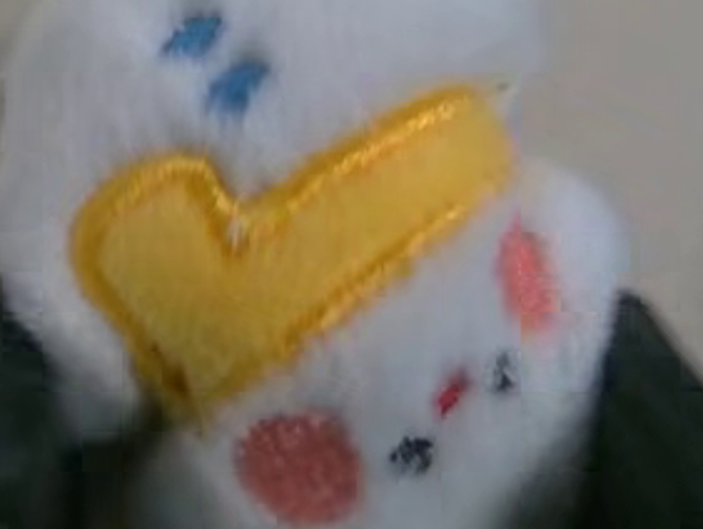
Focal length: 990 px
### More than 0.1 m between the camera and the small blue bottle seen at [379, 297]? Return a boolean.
I can't spot any small blue bottle.

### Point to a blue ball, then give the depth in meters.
I can't see the blue ball here.

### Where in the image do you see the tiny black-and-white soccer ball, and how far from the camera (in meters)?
I can't tell, because I don't see any tiny black-and-white soccer ball.

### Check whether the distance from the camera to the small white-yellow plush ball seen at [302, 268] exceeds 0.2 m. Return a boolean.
false

